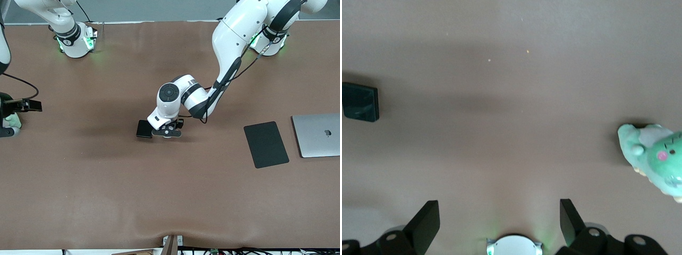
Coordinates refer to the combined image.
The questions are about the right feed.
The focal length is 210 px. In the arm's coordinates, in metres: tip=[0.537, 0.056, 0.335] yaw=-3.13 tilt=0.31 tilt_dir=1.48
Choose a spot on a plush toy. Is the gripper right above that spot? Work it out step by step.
Plush toy: pixel (655, 159)
Spot straight below the gripper: (511, 93)
Offset right in the picture ≈ 0.274 m
Offset up in the picture ≈ -0.092 m
Picture right, in the arm's axes = (cos(yaw), sin(yaw)) = (cos(-3.13), sin(-3.13)) = (-1.000, -0.012)
Picture up, in the arm's axes = (-sin(yaw), cos(yaw)) = (0.012, -1.000)
Move = offset right · picture right + offset up · picture up = 0.274 · (-1.000, -0.012) + (-0.092) · (0.012, -1.000) = (-0.275, 0.089) m
New position = tip + move = (0.537, 0.056) + (-0.275, 0.089) = (0.262, 0.145) m
Distance to move = √((-0.275)² + 0.089²) = 0.289 m
Lined up (within 0.02 m)? 0.289 ≥ 0.02, so no
